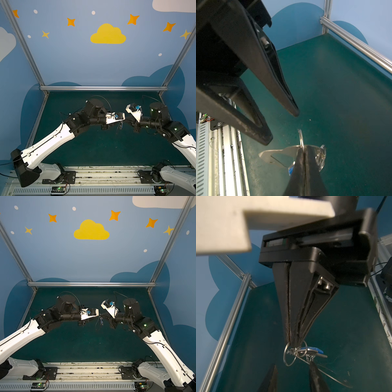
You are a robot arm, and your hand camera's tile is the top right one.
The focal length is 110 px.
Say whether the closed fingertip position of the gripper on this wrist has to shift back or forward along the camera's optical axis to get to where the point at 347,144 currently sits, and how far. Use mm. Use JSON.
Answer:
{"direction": "forward", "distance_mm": 284}

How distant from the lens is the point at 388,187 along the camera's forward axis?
31.1 centimetres

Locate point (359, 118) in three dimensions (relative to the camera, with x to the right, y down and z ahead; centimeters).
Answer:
(26.0, 7.3, 42.3)

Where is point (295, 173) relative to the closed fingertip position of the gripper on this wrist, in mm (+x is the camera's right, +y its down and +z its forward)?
(-5, -1, -28)

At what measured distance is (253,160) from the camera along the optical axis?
393 mm

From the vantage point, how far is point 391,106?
16.93 inches

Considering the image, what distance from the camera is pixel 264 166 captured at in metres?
0.38

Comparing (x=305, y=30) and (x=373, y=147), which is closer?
(x=373, y=147)

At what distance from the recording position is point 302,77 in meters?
0.57

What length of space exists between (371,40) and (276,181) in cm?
70.7

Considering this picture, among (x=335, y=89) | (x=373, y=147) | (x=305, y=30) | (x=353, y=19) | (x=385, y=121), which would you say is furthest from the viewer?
(x=305, y=30)

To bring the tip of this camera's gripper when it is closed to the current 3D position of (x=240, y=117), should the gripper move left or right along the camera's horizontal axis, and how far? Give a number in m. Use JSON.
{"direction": "left", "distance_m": 0.045}

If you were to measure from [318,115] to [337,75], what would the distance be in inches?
9.32

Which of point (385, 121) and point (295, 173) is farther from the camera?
point (385, 121)

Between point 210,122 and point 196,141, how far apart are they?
0.226ft

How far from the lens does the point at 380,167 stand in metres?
0.34

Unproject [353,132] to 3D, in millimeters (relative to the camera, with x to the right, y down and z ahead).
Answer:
(220, 119, 398)

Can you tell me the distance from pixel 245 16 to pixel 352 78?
571 mm

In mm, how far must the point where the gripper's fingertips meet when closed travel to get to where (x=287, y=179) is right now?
317

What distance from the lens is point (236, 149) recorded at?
0.42 metres

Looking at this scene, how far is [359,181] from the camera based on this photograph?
326 mm

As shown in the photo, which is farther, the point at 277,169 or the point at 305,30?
the point at 305,30

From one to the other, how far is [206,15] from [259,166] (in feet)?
1.34

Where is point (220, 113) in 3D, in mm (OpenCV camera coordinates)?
(-50, 10, 81)

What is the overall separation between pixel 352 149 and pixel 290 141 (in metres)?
0.22

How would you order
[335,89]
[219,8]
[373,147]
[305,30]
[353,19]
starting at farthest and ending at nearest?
[305,30] → [353,19] → [335,89] → [373,147] → [219,8]

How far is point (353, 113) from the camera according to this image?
43.5 centimetres
